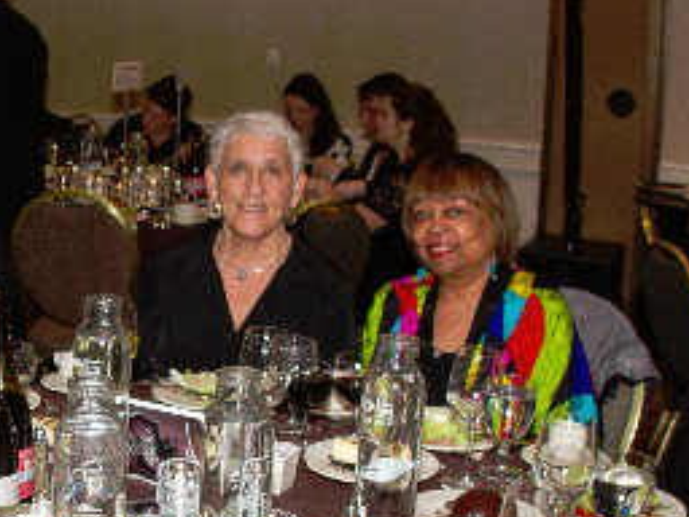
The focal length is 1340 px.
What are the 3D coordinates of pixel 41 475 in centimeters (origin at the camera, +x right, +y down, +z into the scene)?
(-50, 36, 216)

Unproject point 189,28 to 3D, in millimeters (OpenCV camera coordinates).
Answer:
(-1042, -1526, 9075)

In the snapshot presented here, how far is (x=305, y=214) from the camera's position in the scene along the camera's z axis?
5469mm

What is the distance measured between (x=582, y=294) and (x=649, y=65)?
308 cm

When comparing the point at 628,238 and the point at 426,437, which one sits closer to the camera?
the point at 426,437

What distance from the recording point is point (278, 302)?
11.1 feet

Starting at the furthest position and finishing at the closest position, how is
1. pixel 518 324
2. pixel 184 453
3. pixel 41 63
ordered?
pixel 41 63 → pixel 518 324 → pixel 184 453

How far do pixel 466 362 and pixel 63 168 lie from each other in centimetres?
431

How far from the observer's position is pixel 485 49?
8511mm

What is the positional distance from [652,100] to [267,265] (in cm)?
350

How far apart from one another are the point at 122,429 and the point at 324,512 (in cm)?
38

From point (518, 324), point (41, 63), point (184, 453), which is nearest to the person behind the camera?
point (184, 453)

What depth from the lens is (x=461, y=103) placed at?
857cm

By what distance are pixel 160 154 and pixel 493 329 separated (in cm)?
515

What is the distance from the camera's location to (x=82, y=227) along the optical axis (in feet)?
15.5

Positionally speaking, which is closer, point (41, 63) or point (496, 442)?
point (496, 442)

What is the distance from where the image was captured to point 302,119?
777cm

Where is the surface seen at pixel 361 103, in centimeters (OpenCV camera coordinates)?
(7, -79, 711)

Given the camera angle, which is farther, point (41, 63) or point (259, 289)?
point (41, 63)

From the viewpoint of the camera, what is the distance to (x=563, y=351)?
320 cm

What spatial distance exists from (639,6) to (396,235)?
1496mm

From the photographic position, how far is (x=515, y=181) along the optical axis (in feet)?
27.9

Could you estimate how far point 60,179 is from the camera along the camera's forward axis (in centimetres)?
677
